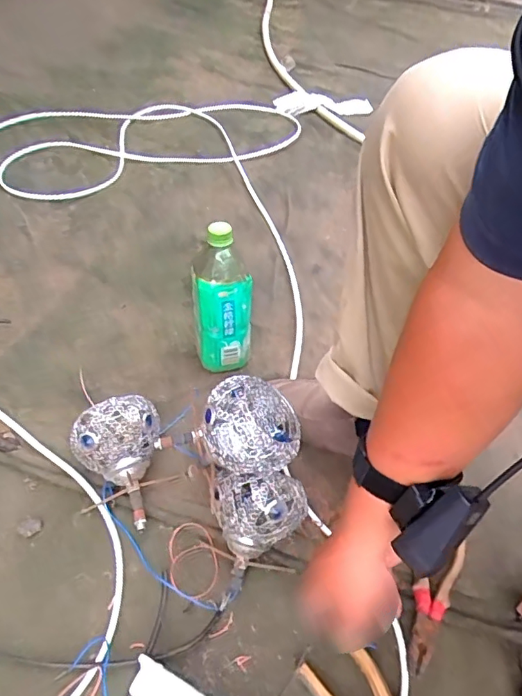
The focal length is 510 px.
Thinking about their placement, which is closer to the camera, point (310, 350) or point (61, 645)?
point (61, 645)

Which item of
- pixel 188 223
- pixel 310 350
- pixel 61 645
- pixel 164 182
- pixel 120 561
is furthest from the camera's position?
pixel 164 182

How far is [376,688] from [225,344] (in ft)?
1.42

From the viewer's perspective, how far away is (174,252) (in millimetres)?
954

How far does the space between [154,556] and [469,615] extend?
1.154ft

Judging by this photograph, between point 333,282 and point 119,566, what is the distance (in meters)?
0.59

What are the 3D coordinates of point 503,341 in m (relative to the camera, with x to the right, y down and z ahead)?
(0.143, -0.004, 0.299)

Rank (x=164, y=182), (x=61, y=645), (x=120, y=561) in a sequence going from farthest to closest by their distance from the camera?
(x=164, y=182), (x=120, y=561), (x=61, y=645)

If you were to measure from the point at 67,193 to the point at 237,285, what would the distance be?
2.047 ft

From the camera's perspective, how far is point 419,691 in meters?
0.50

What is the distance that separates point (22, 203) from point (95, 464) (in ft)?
2.18

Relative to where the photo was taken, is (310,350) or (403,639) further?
(310,350)

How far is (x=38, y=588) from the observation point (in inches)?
21.95

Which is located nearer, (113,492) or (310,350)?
(113,492)

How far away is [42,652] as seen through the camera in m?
0.51

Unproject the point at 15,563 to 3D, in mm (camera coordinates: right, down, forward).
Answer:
(-277, 244, 574)

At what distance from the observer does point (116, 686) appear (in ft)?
1.59

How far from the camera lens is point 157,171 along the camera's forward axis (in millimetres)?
1103

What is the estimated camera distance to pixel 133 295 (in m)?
0.89

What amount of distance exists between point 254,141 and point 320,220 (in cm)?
32.9

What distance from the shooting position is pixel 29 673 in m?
0.49

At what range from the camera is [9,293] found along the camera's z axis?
0.85 metres

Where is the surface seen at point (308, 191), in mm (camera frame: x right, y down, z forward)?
(103, -336, 1094)
